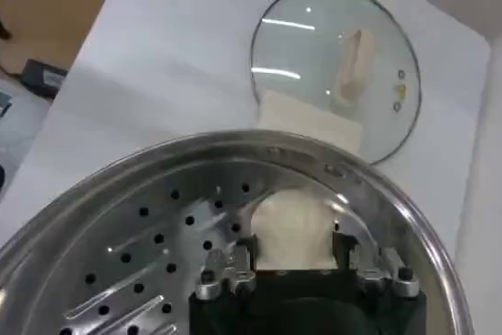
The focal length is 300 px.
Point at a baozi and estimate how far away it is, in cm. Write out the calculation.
Position in the image: (294, 228)
Endpoints: (250, 230), (333, 228)
Span in the image = √((333 − 250)² + (230 − 228)²) = 83 px
Actual span ≈ 5.5 cm
Depth = focal length × actual span / span in the image = 300 × 5.5 / 83 = 19.9 cm
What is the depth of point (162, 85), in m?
0.377
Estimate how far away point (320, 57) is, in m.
0.441
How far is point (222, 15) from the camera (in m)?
0.412
